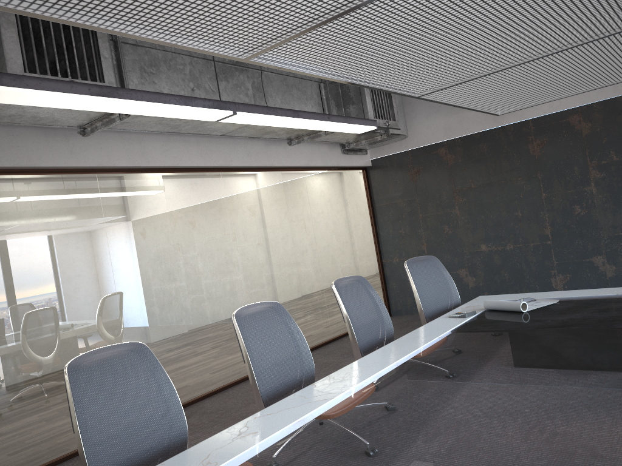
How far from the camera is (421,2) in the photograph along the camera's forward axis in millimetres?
2061

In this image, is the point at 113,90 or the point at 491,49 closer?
the point at 491,49

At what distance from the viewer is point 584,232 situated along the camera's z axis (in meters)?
6.83

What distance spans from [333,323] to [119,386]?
5372 mm

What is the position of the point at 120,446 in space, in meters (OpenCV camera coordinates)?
(-0.77, 0.87, 2.19)

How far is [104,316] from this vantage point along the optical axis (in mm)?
4879

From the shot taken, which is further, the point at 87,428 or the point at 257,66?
the point at 257,66

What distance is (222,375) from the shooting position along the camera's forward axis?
19.2ft

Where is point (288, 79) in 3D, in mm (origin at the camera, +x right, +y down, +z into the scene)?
(-241, -1625, 5706)

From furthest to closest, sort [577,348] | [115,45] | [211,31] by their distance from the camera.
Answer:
[115,45] → [577,348] → [211,31]

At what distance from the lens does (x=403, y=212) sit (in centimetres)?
837

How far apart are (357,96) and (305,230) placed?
1.95 m

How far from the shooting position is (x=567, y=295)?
13.1 ft

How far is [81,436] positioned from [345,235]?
6147mm

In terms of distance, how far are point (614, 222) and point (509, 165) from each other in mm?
1470

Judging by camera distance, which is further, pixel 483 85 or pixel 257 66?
pixel 257 66

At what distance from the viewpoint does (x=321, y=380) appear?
2.80 meters

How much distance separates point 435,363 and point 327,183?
5289 mm

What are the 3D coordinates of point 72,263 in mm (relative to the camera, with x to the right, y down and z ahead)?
(-2087, 263, 4716)

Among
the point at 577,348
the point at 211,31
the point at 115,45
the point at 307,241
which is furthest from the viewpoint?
the point at 307,241

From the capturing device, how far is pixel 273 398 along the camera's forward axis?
2896 millimetres

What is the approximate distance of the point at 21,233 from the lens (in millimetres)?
4415

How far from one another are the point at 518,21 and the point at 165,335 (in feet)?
13.9
